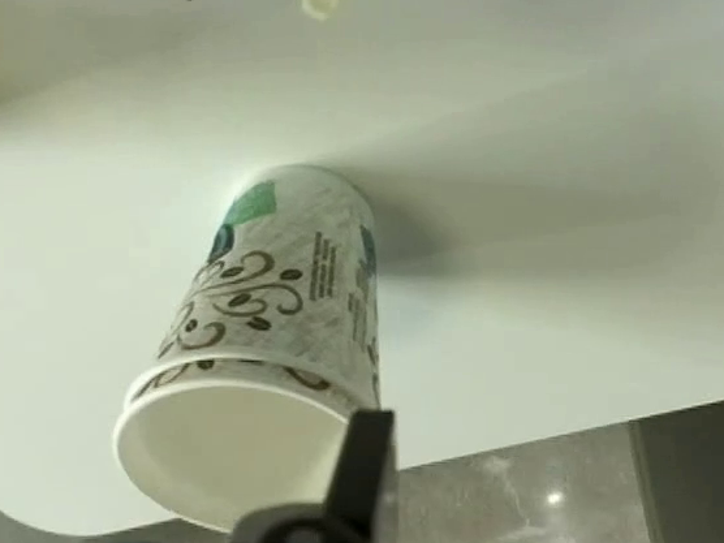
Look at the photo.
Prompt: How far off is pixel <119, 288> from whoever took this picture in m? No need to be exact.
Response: 0.45

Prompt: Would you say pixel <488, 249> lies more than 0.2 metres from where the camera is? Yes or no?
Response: yes

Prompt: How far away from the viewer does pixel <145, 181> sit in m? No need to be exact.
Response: 0.40

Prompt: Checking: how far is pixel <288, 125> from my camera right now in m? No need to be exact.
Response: 0.38

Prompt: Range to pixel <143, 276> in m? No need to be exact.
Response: 0.44

